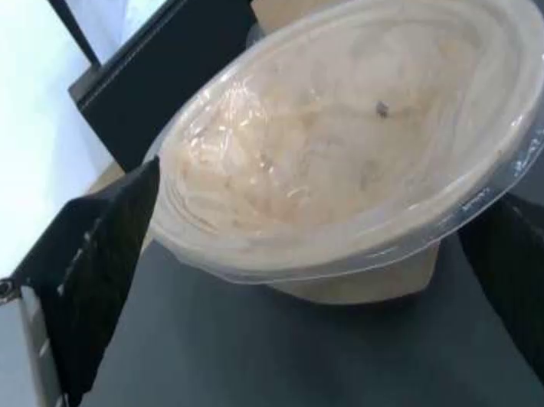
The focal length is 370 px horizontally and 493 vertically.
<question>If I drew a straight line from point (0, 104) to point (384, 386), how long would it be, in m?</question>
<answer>0.505 m.</answer>
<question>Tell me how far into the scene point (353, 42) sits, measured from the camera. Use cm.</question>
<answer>19.7 cm.</answer>
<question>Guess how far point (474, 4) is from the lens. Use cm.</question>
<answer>14.8 cm.</answer>
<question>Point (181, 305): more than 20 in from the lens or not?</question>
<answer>No.</answer>
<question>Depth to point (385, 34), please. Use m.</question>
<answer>0.184 m.</answer>
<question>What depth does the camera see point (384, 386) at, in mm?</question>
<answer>157 mm.</answer>
